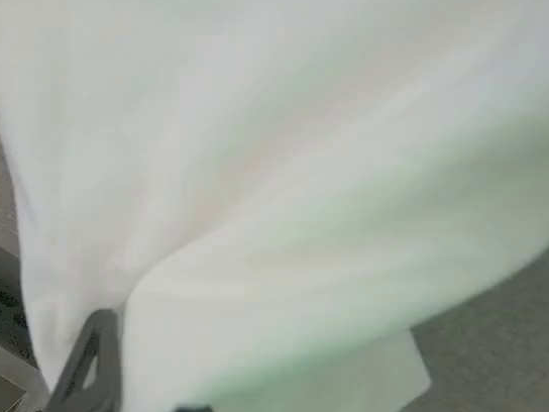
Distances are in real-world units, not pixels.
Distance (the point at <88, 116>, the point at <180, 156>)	2.5 cm
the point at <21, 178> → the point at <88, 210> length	2.1 cm
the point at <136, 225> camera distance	11.5 cm
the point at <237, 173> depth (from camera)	11.2 cm
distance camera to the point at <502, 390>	14.0 cm
